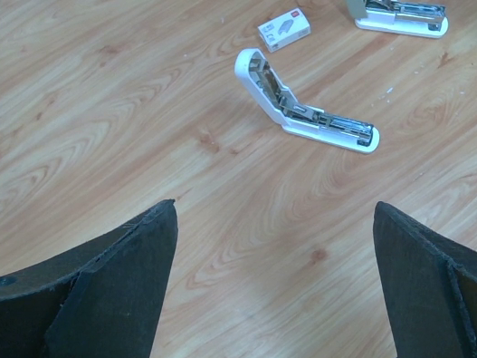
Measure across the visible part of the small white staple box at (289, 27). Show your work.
True size ≈ 5.5 cm
Opposite edges: (264, 40), (306, 19)
Apparent size = √((306 − 264)² + (40 − 19)²) = 47 px
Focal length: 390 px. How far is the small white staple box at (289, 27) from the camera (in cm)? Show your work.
Depth = focal length × true size ÷ apparent size = 390 × 5.5 ÷ 47 = 45.6 cm
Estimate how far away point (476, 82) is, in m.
0.433
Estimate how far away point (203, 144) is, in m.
0.435
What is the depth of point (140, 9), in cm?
49.6
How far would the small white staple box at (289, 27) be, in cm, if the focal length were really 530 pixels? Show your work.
Depth = focal length × true size ÷ apparent size = 530 × 5.5 ÷ 47 = 62.0 cm
